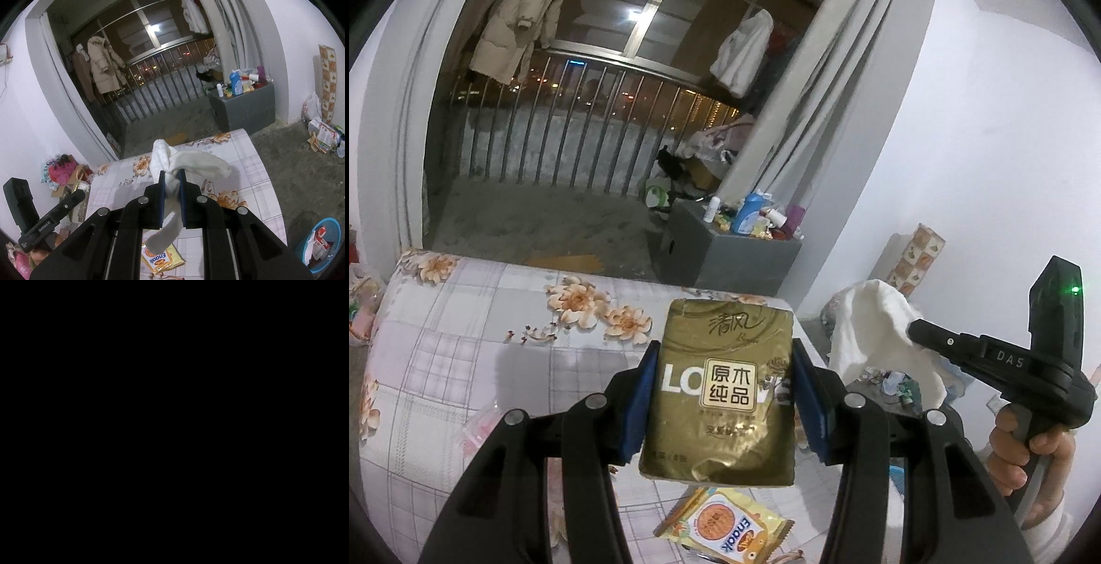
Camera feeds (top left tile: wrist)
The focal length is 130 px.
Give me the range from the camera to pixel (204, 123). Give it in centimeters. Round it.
156cm
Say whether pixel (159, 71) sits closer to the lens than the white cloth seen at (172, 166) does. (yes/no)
no
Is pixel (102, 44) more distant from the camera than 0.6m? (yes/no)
yes
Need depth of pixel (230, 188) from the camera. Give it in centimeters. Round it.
31cm
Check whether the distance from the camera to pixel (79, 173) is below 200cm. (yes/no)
yes
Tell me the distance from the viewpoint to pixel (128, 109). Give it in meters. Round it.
2.54m
